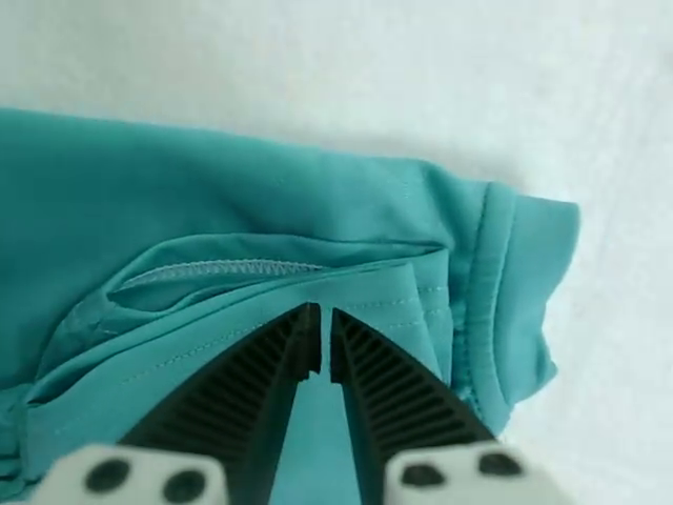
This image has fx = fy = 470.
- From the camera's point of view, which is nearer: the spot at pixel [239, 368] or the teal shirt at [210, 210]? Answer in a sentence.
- It's the spot at pixel [239, 368].
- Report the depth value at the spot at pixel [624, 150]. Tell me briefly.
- 14.7 centimetres.
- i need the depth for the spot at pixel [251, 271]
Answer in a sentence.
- It's about 13.7 centimetres away.
